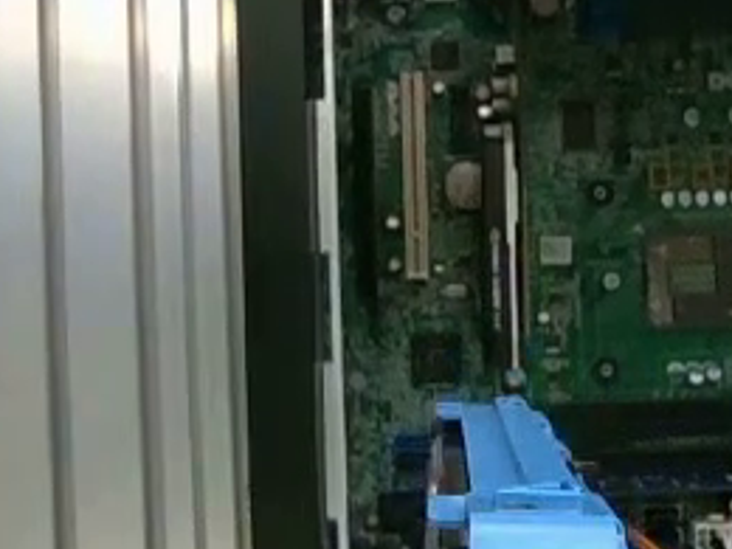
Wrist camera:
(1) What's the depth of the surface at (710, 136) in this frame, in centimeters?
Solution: 46.2
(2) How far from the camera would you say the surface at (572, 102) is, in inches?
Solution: 18.4
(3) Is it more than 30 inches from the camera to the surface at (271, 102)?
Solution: No
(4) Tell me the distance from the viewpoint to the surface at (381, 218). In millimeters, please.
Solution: 468
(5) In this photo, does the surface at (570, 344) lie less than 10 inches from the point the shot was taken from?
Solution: No
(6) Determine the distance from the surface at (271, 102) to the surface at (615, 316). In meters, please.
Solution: 0.207
